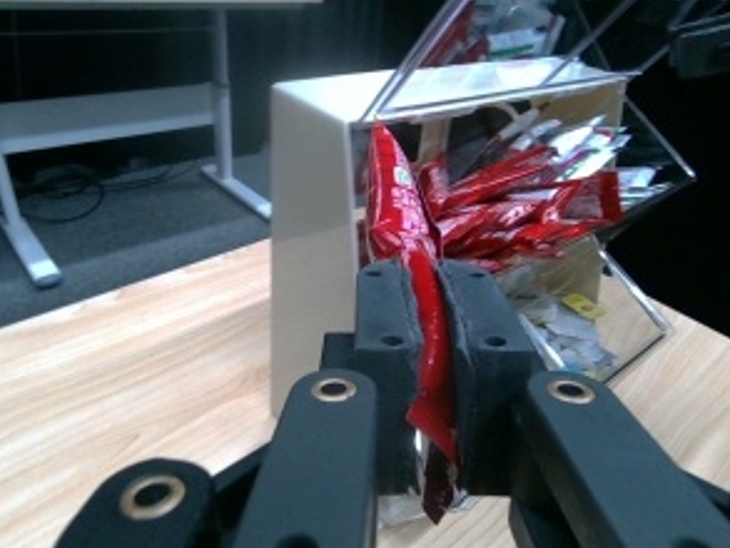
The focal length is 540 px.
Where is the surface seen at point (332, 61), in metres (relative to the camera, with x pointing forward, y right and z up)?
(2.436, -0.146, 0.961)

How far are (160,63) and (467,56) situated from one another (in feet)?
6.629

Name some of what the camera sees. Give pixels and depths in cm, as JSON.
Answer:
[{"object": "sachet", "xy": [404, 225], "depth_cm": 12.7}, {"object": "box", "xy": [487, 225], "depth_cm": 24.6}]

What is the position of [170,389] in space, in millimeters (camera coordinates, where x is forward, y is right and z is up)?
(430, -154, -92)

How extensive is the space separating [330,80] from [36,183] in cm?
205.4

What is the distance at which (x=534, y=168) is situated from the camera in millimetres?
297

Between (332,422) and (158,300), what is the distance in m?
0.493

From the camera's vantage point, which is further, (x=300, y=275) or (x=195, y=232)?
(x=195, y=232)

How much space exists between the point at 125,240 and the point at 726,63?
1.740 metres

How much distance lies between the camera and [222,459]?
0.383m

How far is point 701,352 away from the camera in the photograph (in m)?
0.545

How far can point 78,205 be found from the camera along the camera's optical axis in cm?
187.7

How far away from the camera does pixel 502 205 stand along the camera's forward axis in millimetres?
271

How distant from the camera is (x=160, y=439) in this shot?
0.390m

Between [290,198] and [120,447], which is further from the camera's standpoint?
[120,447]

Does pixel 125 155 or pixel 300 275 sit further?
pixel 125 155

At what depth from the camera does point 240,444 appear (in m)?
0.396

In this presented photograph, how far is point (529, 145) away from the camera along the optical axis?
0.362m
